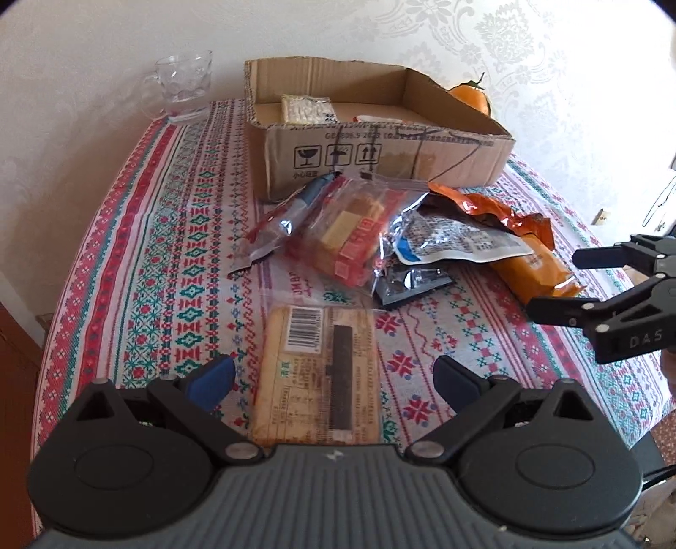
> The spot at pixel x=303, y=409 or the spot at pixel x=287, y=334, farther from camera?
spot at pixel x=287, y=334
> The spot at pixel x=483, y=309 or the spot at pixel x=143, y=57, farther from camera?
spot at pixel x=143, y=57
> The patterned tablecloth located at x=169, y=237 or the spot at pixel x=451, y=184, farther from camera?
spot at pixel x=451, y=184
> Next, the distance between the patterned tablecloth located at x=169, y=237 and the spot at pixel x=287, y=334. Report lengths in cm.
13.7
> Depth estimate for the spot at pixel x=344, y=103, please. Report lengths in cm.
41.8
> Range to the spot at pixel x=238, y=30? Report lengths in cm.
32.8
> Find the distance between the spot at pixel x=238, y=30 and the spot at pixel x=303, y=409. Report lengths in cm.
48.0
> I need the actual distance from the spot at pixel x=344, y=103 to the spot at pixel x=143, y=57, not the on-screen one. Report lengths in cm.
32.3
